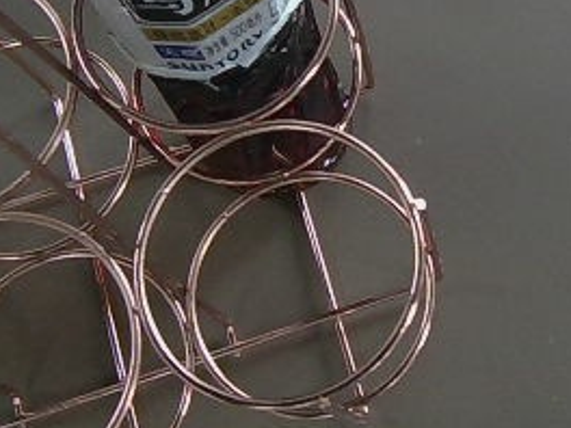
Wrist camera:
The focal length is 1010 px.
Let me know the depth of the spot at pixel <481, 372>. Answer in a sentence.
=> Measured from the camera, the spot at pixel <481, 372> is 39.5 cm away.
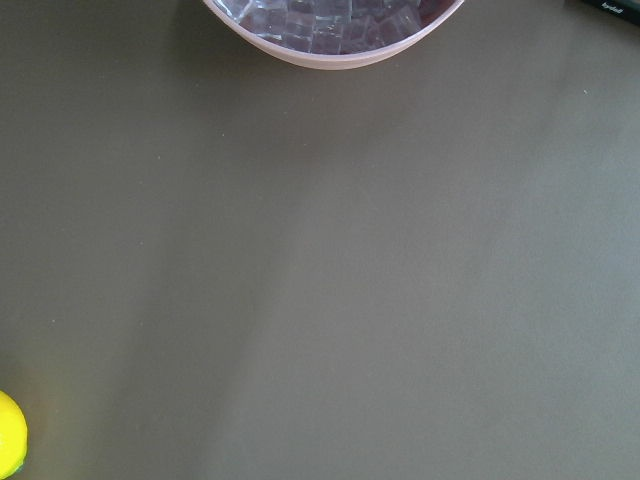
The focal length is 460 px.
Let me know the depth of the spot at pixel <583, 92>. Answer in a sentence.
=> Measured from the camera, the spot at pixel <583, 92> is 36.5 cm away.
